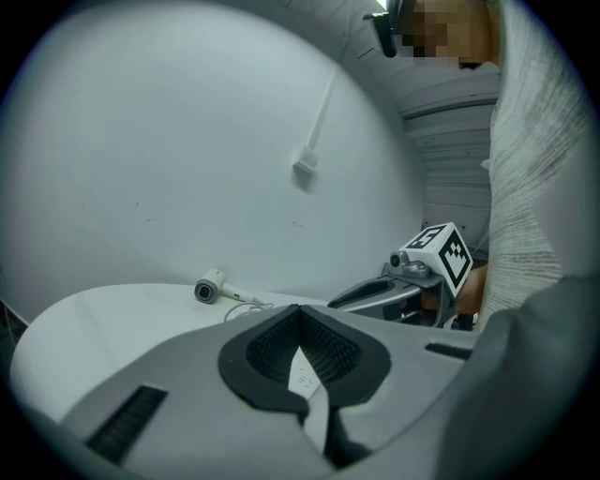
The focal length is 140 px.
Find the depth of the small box at pixel x=305, y=166. (Unit: millimetres) Leave out the unit. 523
Can you measure the dryer at pixel x=209, y=288 to the small box at pixel x=305, y=166 in millimetres? Leave out the unit. 537
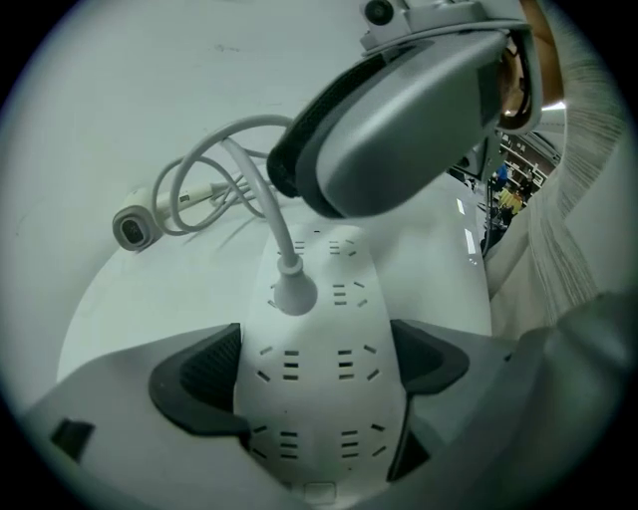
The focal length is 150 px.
Find the depth of the plug at pixel x=291, y=296. (Unit: millimetres) Leave out the unit. 88
Can you measure the plug at pixel x=291, y=296 to the power strip at pixel x=339, y=334 in millimetres? Leave out the unit. 37
